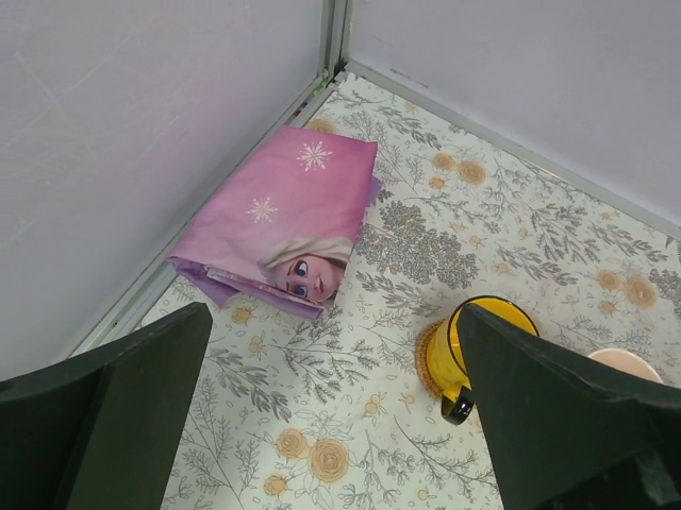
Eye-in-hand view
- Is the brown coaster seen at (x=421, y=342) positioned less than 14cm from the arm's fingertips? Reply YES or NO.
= NO
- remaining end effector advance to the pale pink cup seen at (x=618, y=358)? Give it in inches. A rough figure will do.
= 4
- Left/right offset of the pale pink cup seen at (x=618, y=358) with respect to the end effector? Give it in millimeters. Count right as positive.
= +260
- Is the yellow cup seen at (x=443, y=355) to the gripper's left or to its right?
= right
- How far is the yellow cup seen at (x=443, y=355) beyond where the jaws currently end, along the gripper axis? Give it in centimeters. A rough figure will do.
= 10
